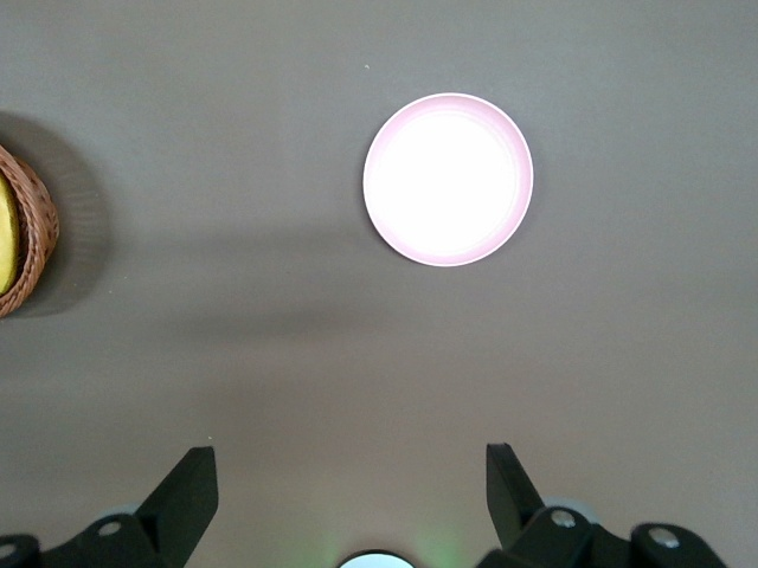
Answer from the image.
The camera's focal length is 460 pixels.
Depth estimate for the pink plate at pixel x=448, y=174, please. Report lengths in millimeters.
Roughly 543 mm
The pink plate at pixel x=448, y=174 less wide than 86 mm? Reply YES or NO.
NO
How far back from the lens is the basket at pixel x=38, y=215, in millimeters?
Roughly 494 mm
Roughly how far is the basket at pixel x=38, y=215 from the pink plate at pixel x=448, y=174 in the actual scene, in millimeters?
Roughly 458 mm
